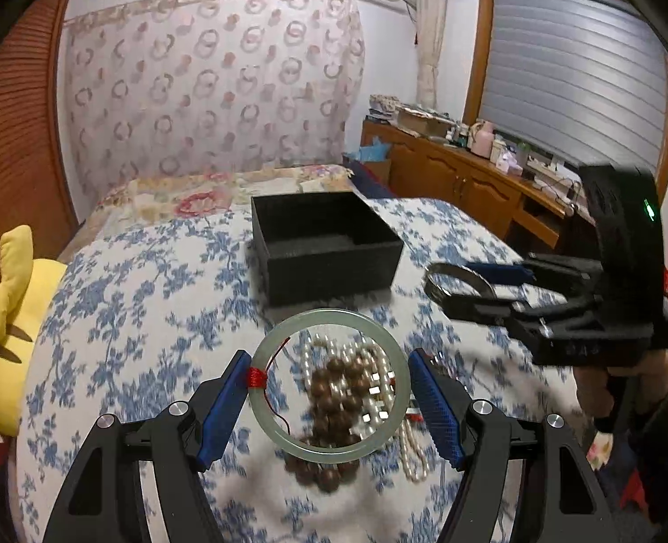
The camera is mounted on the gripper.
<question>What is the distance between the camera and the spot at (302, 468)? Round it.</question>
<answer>~5 in</answer>
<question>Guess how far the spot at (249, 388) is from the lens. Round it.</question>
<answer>~4 in</answer>
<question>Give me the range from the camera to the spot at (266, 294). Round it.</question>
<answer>~10 in</answer>
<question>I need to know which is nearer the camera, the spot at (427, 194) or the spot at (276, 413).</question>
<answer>the spot at (276, 413)</answer>
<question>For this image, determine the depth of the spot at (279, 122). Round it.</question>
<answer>~73 in</answer>
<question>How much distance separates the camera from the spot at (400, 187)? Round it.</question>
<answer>~74 in</answer>
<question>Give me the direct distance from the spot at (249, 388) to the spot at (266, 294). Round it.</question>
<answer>~6 in</answer>
